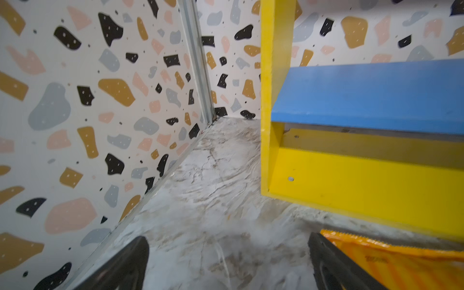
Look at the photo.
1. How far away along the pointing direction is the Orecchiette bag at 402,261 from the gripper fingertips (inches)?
0.9
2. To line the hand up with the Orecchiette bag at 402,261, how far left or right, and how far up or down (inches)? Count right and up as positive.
[+6.0, -2.1]
